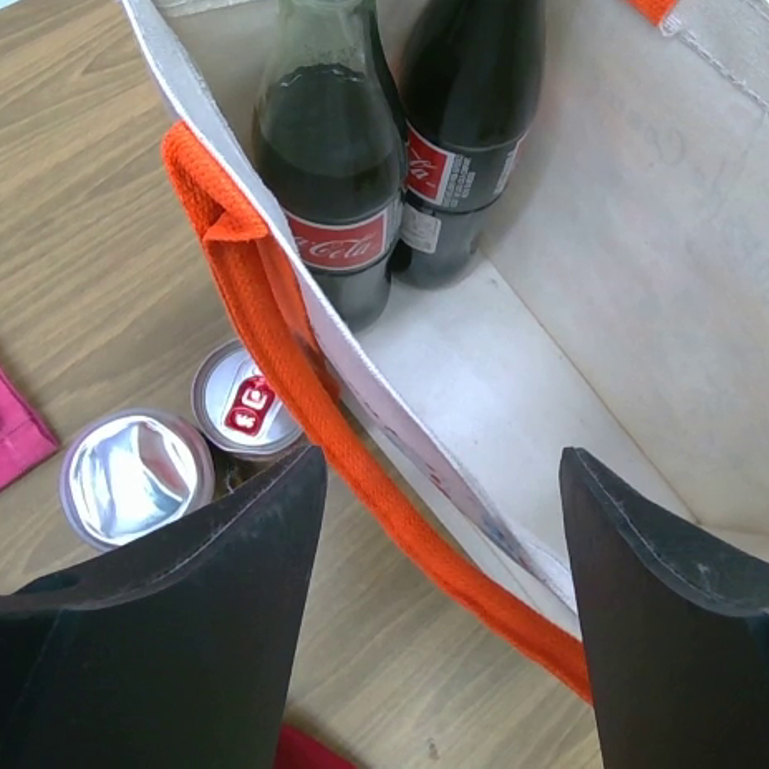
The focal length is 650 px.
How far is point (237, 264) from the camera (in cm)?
19.0
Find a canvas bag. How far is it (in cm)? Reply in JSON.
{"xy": [726, 295], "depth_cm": 29.5}
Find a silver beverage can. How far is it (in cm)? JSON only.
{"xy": [138, 466], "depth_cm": 24.2}
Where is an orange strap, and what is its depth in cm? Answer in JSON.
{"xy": [267, 312], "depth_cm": 21.7}
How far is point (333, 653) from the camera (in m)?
0.379
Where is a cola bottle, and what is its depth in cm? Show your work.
Location: (328, 148)
Edge pixels: (254, 152), (403, 152)
Span in the image = 403 - 254 = 149 px
Real span ≈ 5.4 cm
Depth = focal length × real span / span in the image = 650 × 5.4 / 149 = 23.6 cm
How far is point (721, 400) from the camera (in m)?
0.337
